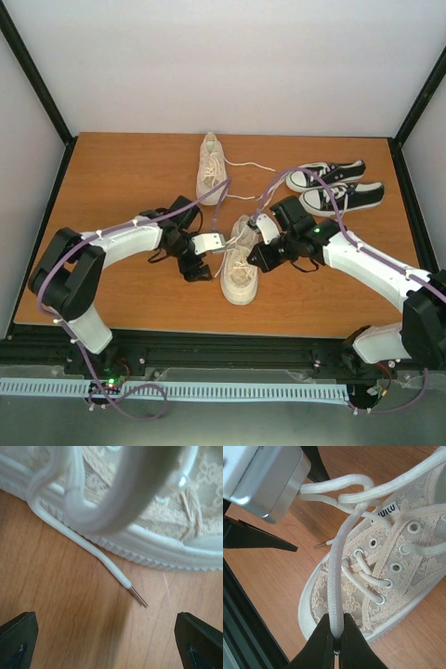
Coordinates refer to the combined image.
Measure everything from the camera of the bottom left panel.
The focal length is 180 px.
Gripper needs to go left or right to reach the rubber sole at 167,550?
right
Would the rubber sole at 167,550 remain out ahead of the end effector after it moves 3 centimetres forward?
no
